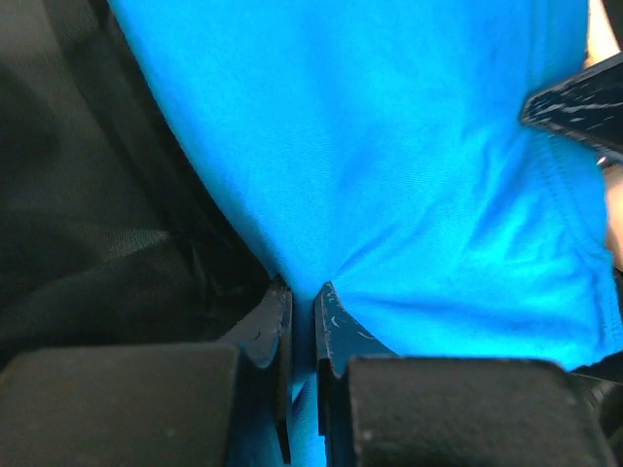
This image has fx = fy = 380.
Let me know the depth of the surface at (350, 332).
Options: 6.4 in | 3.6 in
3.6 in
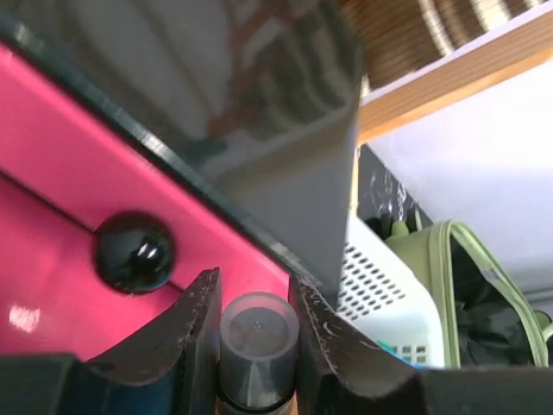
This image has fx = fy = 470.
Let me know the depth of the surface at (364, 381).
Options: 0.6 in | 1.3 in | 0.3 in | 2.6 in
2.6 in
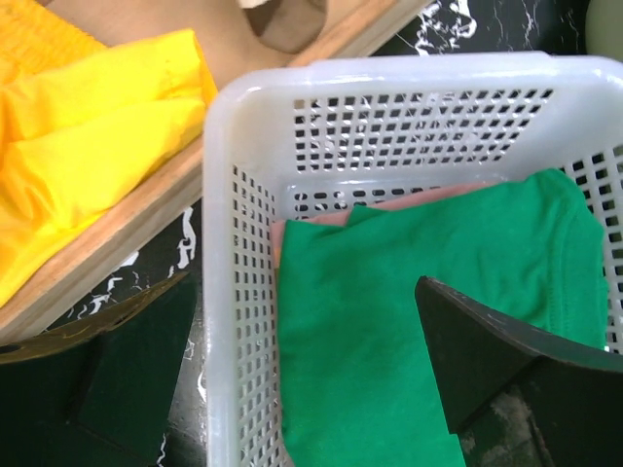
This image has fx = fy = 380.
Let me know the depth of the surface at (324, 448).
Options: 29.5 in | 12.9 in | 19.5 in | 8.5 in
8.5 in
